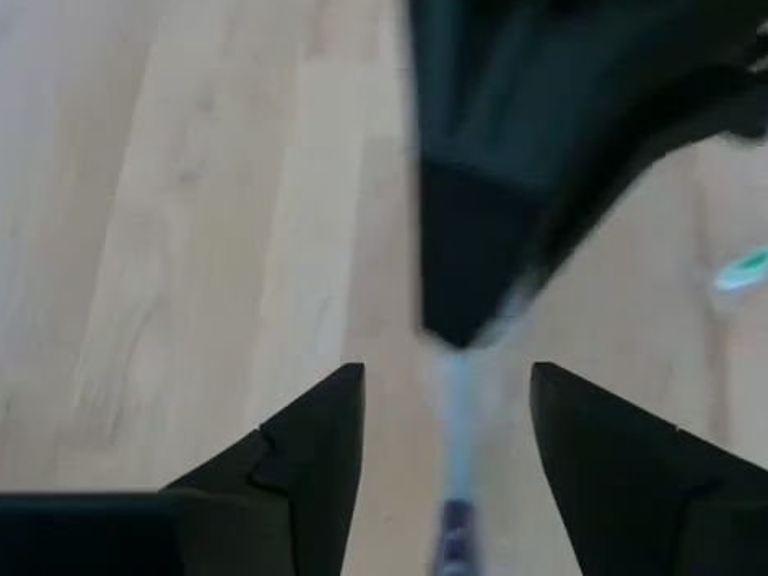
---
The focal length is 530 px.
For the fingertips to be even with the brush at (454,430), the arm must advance 0.13 m.
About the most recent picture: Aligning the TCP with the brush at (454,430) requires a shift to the right.
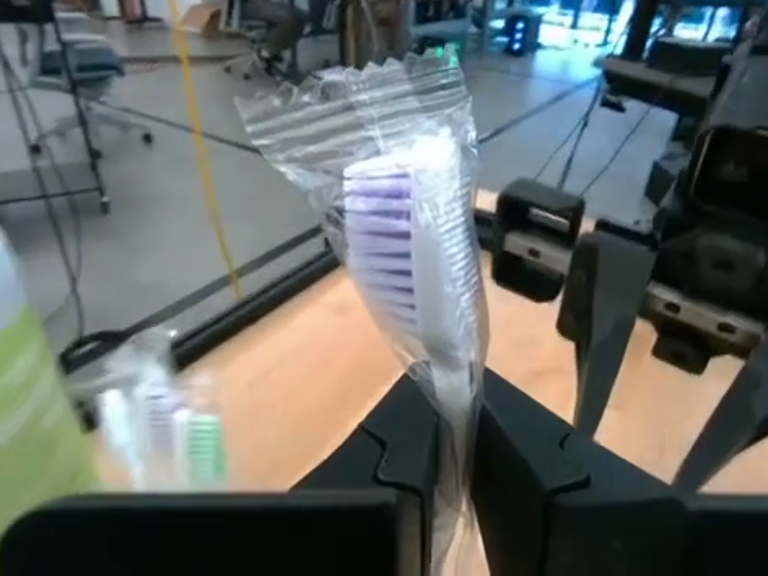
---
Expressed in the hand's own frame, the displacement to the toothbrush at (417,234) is 0.01 m to the left, 0.03 m up and 0.01 m back.
